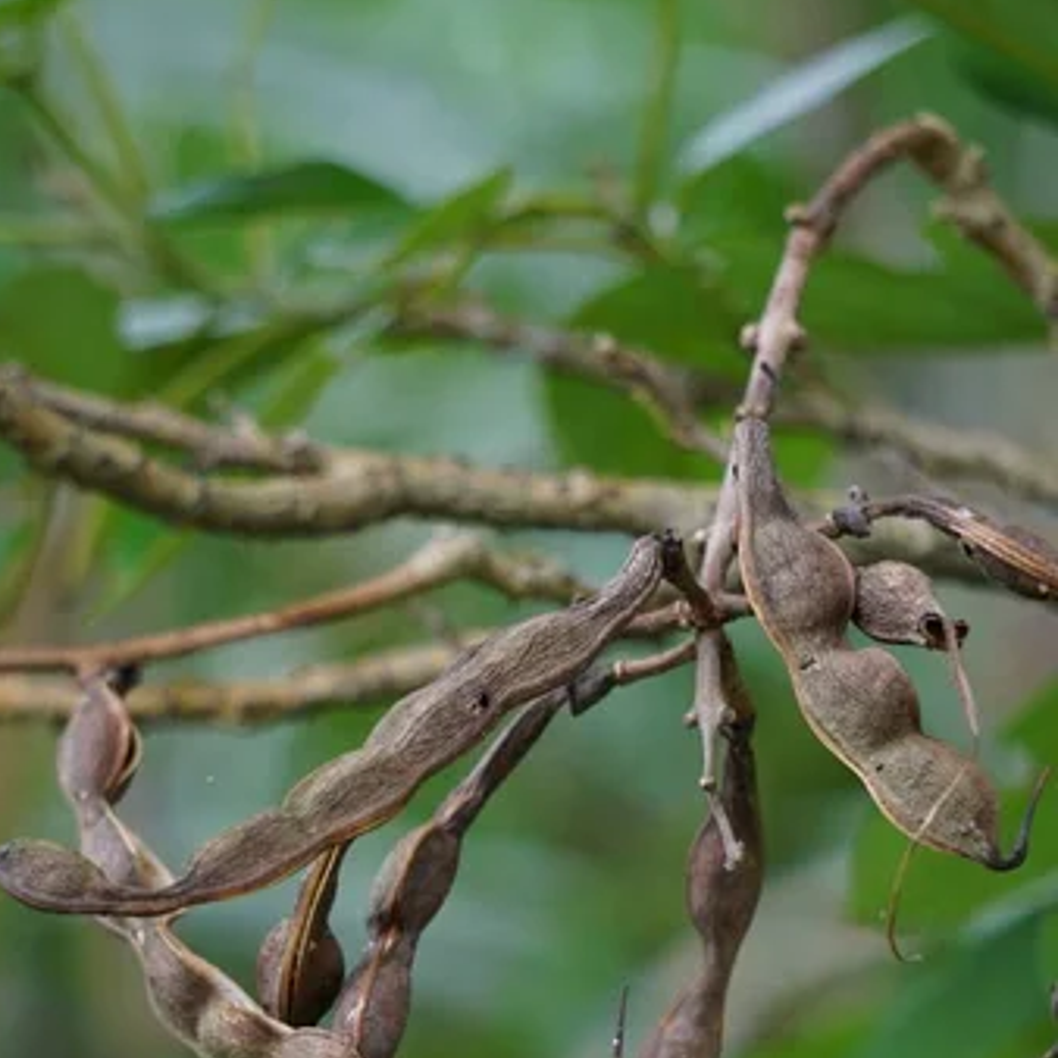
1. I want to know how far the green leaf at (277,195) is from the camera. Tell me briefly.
In this image, the depth of the green leaf at (277,195) is roughly 0.588 m.
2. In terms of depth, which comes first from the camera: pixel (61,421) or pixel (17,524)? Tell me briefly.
Of pixel (61,421) and pixel (17,524), the camera is closer to pixel (61,421).
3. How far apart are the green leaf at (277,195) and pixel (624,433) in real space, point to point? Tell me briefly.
The vector from the green leaf at (277,195) to pixel (624,433) has a length of 0.074 m.
